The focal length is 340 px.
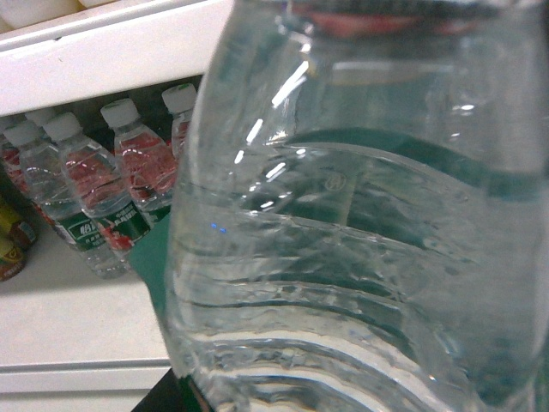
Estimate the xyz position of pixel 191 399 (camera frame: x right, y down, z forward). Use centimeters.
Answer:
(-1.6, 3.3, 6.1)

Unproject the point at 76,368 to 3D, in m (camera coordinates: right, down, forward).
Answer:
(-0.233, 0.175, 0.389)

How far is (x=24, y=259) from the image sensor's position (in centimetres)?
56.4

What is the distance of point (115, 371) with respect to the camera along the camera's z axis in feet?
1.218

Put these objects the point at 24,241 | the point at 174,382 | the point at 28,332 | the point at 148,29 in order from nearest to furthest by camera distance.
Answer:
the point at 174,382, the point at 148,29, the point at 28,332, the point at 24,241

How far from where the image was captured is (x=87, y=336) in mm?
413

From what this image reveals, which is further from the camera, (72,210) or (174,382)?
(72,210)

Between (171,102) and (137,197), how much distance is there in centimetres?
11.4

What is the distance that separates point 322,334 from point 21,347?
0.475 metres

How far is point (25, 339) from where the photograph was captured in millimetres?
433

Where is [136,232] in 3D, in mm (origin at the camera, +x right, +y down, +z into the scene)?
(-176, 21, 418)

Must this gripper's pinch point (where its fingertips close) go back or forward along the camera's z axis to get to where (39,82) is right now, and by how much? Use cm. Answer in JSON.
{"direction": "forward", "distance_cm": 7.5}

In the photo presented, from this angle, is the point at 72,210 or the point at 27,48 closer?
the point at 27,48

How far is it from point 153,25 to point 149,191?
233 mm

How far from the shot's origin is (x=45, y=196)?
402 mm

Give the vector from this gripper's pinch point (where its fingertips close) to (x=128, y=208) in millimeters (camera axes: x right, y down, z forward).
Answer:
(-189, -31, 301)

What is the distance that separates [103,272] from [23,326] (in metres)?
0.118

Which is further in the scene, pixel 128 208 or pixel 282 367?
pixel 128 208

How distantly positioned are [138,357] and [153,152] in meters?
0.222

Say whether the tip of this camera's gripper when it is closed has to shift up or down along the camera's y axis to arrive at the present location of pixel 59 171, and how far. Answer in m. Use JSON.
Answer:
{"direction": "up", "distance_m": 0.074}

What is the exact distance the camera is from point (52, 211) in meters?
0.413

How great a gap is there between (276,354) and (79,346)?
1.320 ft

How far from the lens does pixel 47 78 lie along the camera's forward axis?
0.571 feet

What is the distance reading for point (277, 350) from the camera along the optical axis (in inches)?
3.96

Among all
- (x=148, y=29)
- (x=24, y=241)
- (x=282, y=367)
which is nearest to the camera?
(x=282, y=367)

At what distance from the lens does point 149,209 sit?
0.379 metres

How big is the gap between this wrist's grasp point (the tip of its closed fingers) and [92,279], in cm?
49.2
